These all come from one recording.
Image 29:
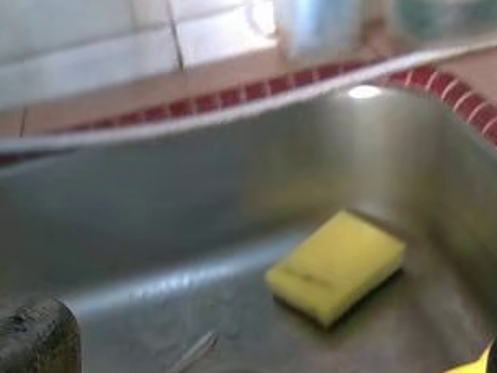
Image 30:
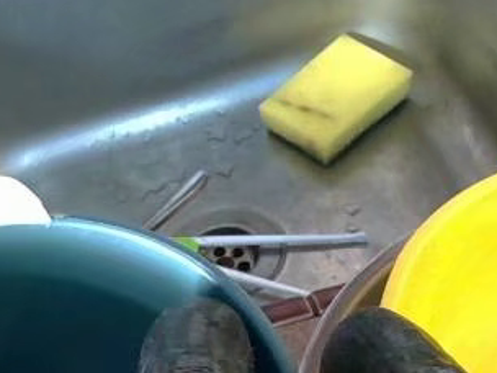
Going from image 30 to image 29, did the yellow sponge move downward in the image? yes
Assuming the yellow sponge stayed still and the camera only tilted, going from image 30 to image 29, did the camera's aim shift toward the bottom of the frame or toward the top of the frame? toward the top of the frame
